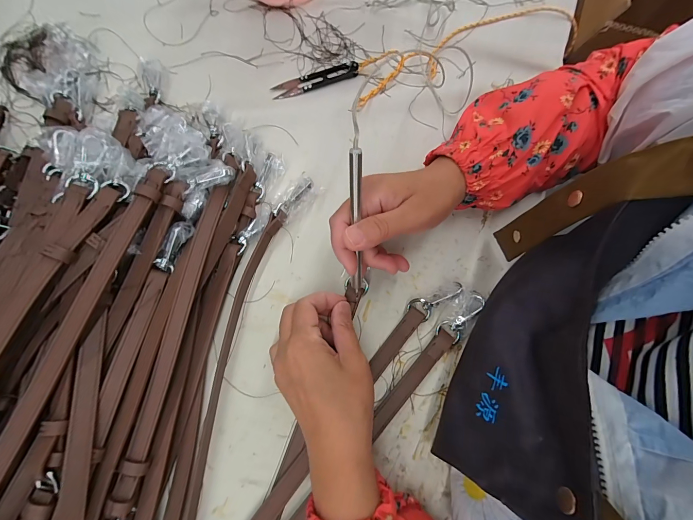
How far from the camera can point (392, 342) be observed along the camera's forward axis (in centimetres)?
29.1

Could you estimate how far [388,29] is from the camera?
1.208ft

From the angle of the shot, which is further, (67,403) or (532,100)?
(532,100)

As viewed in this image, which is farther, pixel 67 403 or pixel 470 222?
pixel 470 222

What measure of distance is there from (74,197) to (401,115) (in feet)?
1.068

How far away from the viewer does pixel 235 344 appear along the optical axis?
0.296 m

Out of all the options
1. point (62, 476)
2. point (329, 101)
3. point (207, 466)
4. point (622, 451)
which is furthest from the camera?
point (329, 101)

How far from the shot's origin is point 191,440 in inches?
10.80

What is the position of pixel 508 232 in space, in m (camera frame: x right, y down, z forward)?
(0.147, -0.025, 0.279)

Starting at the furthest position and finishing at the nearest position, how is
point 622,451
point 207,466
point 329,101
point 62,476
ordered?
point 329,101
point 207,466
point 62,476
point 622,451

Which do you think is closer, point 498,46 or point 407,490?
point 407,490

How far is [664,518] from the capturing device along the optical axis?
0.451ft

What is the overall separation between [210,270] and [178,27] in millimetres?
309

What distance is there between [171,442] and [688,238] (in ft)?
1.262

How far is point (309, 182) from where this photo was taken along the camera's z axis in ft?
1.052

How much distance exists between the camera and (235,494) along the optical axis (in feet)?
0.866

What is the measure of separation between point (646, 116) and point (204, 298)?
0.395m

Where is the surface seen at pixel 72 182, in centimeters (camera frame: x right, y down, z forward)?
(-23.1, -6.5, 25.8)

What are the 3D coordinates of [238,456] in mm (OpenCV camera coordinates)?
(-96, 174, 271)

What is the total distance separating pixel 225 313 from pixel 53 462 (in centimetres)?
15.3

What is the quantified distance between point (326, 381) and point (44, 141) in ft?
1.183

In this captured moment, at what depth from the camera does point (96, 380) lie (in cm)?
24.3

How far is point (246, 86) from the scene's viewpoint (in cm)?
35.5
